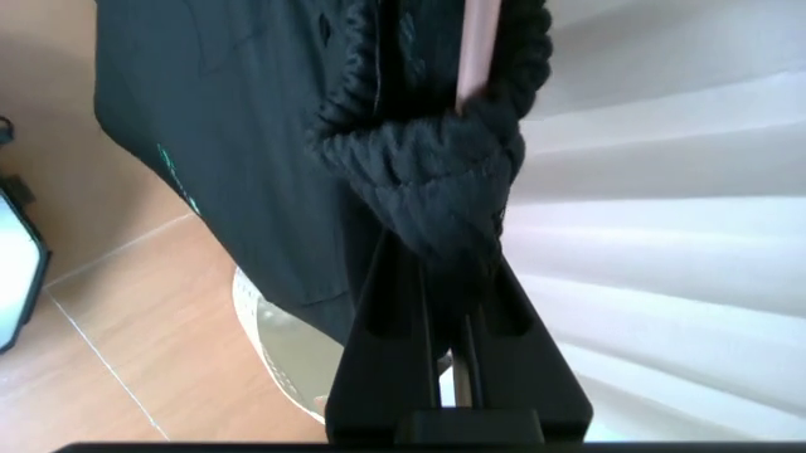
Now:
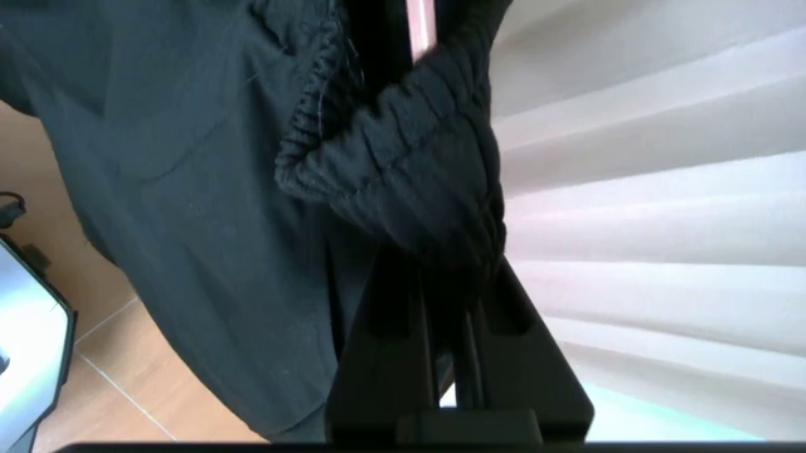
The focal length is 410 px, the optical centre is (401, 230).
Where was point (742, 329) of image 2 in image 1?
[738, 377]
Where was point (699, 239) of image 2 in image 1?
[708, 277]
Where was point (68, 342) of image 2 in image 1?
[36, 281]
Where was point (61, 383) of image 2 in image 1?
[22, 322]
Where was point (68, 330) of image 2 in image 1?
[38, 269]
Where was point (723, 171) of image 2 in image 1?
[747, 208]
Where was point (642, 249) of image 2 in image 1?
[646, 279]
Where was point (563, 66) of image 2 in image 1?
[594, 73]
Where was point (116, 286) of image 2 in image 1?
[102, 233]
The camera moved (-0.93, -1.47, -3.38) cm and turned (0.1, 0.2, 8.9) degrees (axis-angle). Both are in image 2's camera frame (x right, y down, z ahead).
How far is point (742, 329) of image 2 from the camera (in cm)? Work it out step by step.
Same point in image 1: (738, 377)
Lens distortion: small
With the camera's turn undone = (738, 377) rotated by (-0.1, -0.2, -8.9) degrees = (754, 324)
Shift in x = 754 - 742 = 12 px
Pixels from centre = 754 - 401 = 353 px
Depth = (focal length × move right - pixels from centre × move ahead) / shift = (410 × (-0.93) - 353 × (-3.38)) / 12 = (-381.3 - (-1193.14)) / 12 = 811.84 / 12 = 67.7 cm
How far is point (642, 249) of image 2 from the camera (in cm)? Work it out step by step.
Same point in image 1: (646, 279)
Lens distortion: small
With the camera's turn undone = (646, 279) rotated by (-0.1, -0.2, -8.9) degrees = (649, 241)
Shift in y = 241 - 249 = -8 px, too small to triangulate
Depth by eye ≈ 72.2 cm
